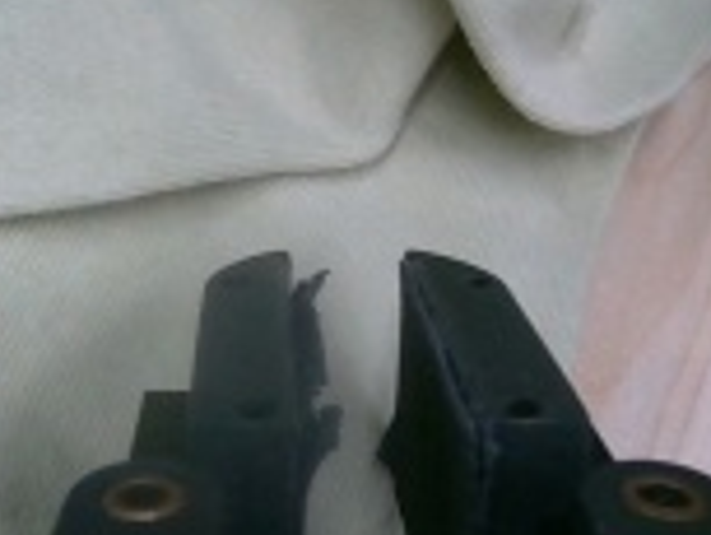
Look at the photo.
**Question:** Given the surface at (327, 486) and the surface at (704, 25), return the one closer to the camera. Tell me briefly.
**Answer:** The surface at (327, 486) is nearer the lens.

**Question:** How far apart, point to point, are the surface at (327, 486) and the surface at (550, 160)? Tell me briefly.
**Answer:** It's about 6.1 cm.

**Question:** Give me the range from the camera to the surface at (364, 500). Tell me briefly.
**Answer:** It's roughly 9.6 cm from the lens.

